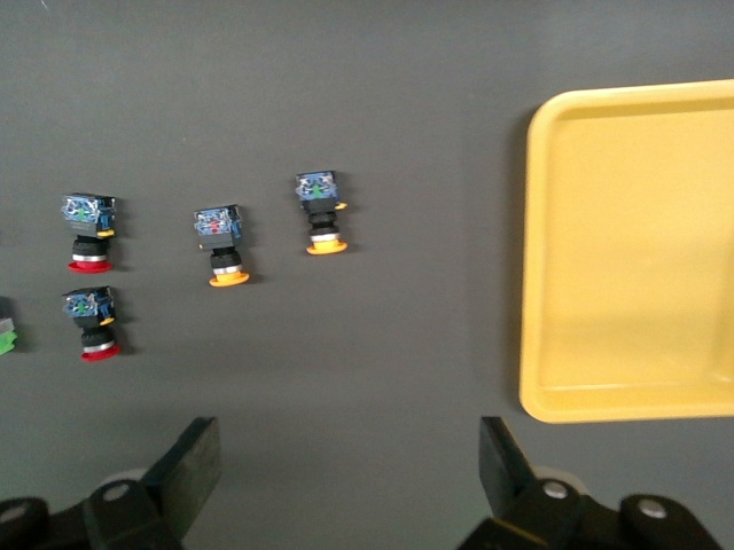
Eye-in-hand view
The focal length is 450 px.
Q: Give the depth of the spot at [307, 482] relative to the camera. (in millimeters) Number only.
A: 551
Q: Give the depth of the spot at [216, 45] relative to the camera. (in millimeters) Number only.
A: 410
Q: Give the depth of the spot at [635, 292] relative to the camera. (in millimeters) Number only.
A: 457
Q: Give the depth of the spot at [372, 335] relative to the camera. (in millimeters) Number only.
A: 488
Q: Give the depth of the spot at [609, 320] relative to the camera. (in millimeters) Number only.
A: 467
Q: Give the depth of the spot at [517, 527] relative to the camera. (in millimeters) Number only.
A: 86
